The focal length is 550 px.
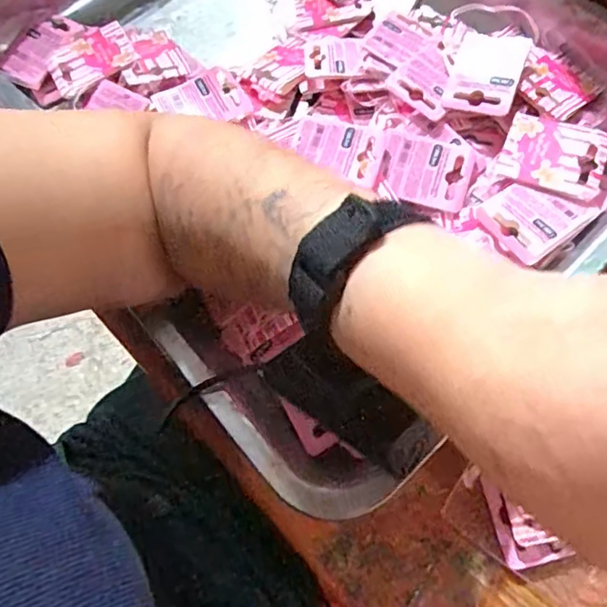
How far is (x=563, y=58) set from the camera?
35.4 cm

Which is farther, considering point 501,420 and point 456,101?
point 456,101

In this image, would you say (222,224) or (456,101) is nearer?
(222,224)

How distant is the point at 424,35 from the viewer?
0.379 metres

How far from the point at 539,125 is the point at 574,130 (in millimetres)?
21

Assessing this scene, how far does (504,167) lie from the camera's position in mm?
330

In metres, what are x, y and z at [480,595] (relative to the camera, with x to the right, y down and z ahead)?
(0.085, 0.136, 0.282)

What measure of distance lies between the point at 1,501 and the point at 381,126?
27.6 centimetres

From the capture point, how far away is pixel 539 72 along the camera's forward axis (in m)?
0.340

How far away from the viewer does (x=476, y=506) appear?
0.291 metres

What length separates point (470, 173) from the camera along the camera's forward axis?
13.41 inches

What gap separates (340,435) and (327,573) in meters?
0.066

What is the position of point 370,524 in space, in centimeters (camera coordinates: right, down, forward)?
(3.5, 10.9, 30.0)

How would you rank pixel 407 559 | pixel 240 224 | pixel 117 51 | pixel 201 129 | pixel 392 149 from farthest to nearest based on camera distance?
pixel 117 51, pixel 392 149, pixel 407 559, pixel 201 129, pixel 240 224

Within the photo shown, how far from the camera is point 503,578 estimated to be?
28.4 cm

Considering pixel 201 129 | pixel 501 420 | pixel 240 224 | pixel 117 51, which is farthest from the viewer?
pixel 117 51

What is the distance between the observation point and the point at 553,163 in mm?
320

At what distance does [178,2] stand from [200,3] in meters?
0.018

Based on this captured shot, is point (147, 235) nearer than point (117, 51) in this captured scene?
Yes

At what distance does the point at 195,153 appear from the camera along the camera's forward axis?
0.252 metres

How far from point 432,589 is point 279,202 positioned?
0.202 meters

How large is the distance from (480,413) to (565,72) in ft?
1.023

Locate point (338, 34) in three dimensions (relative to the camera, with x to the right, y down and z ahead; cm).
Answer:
(2.6, -20.5, 39.4)
